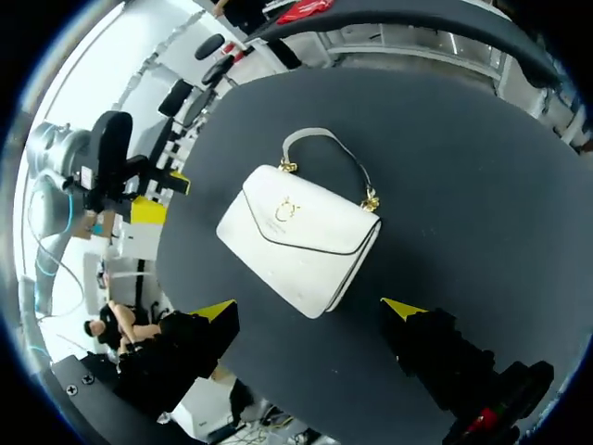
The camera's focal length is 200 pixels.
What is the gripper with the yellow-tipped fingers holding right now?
Nothing, it is empty
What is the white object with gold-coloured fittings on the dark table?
It is a white handbag with a flap and a top handle.
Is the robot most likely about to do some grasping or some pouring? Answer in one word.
Grasping
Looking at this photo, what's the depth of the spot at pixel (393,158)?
About 24.4 centimetres.
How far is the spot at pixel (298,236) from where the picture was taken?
About 21.7 centimetres from the camera.
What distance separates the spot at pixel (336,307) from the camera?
That's 24.1 centimetres.
